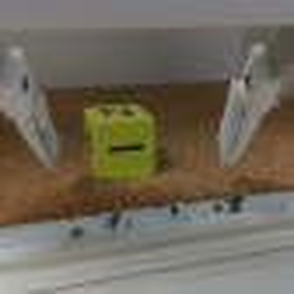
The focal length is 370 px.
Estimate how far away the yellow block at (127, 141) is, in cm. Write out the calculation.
Real size ~ 3.6 cm
Edges: (85, 141), (152, 141)
Size in pixels = 152 - 85 = 67 px
Depth = focal length * real size / size in pixels = 370 * 3.6 / 67 = 19.9 cm
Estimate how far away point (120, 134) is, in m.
0.197
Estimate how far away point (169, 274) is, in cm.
15.3
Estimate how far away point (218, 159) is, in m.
0.234
